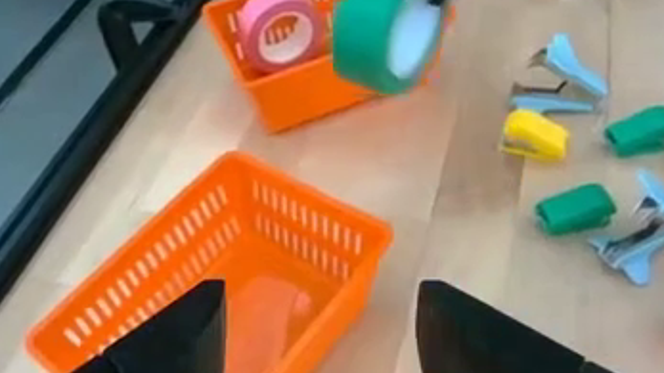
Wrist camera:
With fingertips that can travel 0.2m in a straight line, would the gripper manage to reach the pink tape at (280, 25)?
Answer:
No
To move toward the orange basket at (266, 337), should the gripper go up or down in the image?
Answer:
Down
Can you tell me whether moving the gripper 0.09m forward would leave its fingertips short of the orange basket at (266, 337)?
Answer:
Yes
